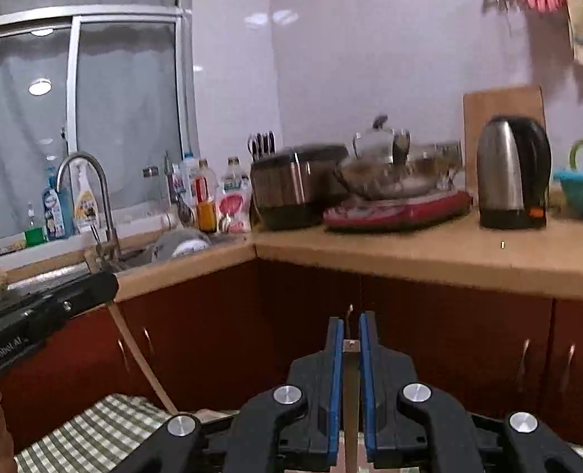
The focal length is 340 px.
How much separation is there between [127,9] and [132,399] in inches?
60.89

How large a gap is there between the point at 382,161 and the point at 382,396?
70.8 cm

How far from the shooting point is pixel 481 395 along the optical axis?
468 mm

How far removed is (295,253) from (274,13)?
140.5 cm

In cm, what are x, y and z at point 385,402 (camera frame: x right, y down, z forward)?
(2.2, 4.1, 7.5)

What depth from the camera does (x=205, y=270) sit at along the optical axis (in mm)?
820

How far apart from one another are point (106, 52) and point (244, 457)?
1732 millimetres

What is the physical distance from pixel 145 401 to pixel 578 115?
123.6 cm

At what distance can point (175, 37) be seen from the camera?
139.5 centimetres

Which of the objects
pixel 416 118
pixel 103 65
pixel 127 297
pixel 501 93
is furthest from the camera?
pixel 103 65

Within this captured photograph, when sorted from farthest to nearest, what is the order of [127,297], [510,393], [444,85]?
[444,85] > [127,297] > [510,393]

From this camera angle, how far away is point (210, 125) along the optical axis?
141.8cm

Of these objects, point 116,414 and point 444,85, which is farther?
point 444,85

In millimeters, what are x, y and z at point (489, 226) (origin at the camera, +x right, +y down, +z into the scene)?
(395, -22, 606)

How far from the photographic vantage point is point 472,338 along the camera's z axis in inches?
18.51

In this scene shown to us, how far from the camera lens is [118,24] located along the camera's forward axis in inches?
50.03

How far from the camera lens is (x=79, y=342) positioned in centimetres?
62.4

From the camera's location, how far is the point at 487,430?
0.06m

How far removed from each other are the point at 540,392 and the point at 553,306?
150 millimetres

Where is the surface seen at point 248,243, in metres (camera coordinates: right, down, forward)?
(-0.116, 0.018, 0.920)

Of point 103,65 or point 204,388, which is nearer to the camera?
point 204,388

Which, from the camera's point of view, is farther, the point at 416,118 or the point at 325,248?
the point at 416,118

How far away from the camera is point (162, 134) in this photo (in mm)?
1464
